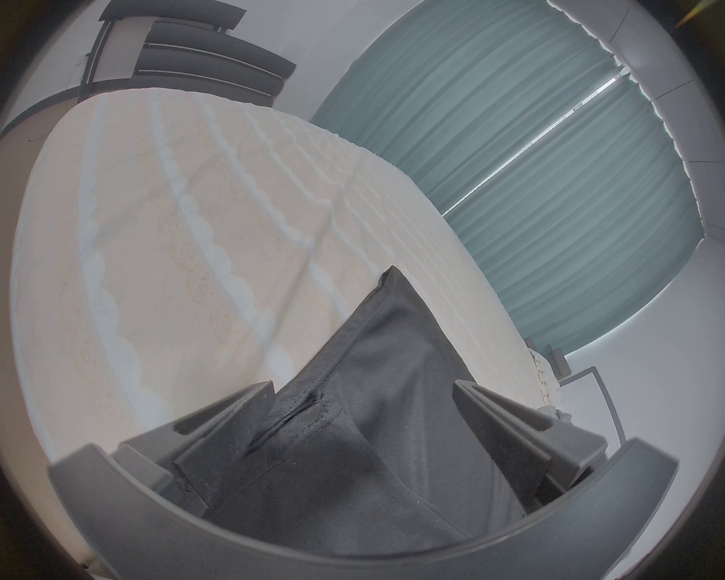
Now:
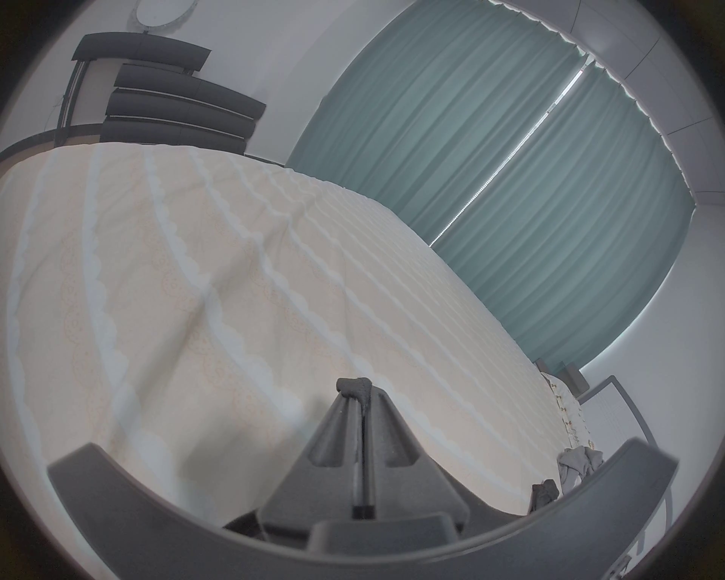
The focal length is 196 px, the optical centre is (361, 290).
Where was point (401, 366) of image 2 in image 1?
[422, 278]
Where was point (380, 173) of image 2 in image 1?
[403, 141]
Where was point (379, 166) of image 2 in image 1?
[403, 135]
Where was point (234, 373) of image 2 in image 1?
[349, 249]
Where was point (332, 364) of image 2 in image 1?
[389, 261]
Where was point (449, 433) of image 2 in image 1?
[449, 326]
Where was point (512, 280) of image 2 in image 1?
[513, 260]
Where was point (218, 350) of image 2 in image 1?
[340, 238]
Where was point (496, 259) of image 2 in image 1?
[502, 237]
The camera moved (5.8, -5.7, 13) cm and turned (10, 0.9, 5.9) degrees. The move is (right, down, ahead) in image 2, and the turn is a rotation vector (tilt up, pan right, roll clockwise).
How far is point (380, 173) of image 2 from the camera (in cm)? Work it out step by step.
Same point in image 1: (403, 141)
Lens distortion: too large to triangulate
Depth by eye ≈ 143.5 cm
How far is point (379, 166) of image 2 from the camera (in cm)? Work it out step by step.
Same point in image 1: (403, 135)
Lens distortion: too large to triangulate
Depth by eye ≈ 142.1 cm
